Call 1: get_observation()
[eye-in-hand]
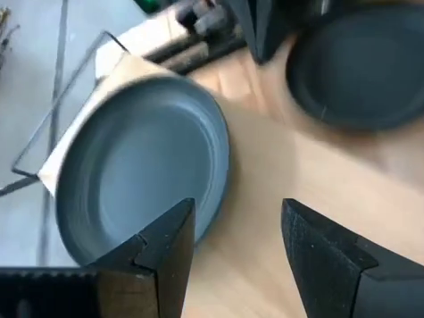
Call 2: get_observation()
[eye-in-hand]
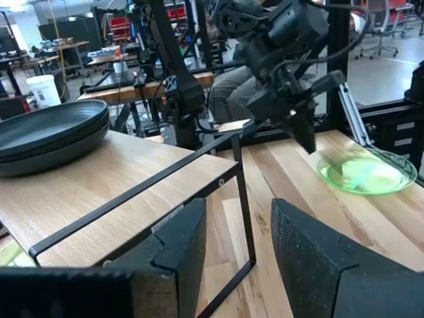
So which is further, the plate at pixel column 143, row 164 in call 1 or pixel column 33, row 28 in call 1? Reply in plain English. That's pixel column 33, row 28 in call 1.
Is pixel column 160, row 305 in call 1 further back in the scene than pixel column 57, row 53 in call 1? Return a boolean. False
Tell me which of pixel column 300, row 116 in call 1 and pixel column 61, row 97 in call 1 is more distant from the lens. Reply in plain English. It's pixel column 61, row 97 in call 1.
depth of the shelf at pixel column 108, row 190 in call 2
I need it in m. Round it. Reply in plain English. Close to 0.3m.
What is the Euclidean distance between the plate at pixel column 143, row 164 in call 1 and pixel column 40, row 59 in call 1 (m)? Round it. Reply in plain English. Best guess: 2.8m.
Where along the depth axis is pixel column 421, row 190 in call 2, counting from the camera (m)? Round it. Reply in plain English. It's about 0.5m away.
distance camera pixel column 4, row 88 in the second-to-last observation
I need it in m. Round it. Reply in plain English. Looks like 2.6m.
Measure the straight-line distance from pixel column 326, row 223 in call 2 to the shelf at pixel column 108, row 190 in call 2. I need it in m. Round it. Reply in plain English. Straight line: 0.3m.
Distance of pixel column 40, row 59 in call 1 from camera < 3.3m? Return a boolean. True
